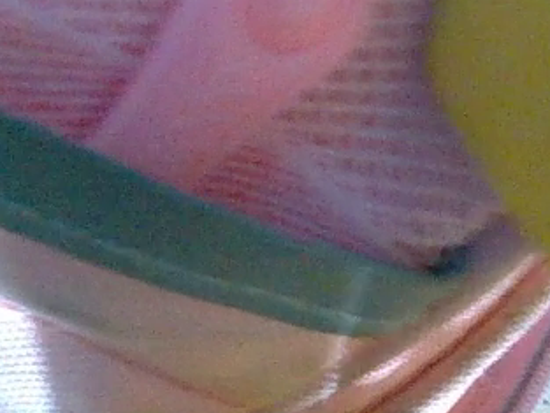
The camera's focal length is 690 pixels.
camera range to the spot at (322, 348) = 3 inches
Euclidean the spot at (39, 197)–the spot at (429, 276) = 2 inches
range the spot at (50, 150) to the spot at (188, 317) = 1 inch
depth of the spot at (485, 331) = 4 inches
